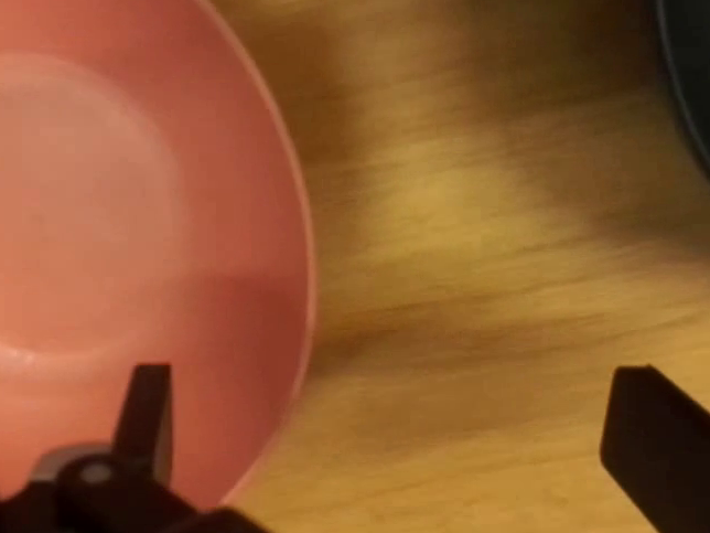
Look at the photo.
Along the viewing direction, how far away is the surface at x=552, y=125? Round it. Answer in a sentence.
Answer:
The surface at x=552, y=125 lies at roughly 23 centimetres from the camera.
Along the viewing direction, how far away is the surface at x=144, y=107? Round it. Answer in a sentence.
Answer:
The surface at x=144, y=107 lies at roughly 23 centimetres from the camera.
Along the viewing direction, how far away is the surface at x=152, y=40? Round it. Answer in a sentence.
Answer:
The surface at x=152, y=40 lies at roughly 21 centimetres from the camera.
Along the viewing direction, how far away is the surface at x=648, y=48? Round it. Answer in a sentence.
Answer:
The surface at x=648, y=48 lies at roughly 22 centimetres from the camera.
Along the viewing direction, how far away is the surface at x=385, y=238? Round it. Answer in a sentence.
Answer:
The surface at x=385, y=238 lies at roughly 24 centimetres from the camera.
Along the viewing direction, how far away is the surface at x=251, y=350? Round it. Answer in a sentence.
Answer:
The surface at x=251, y=350 lies at roughly 22 centimetres from the camera.
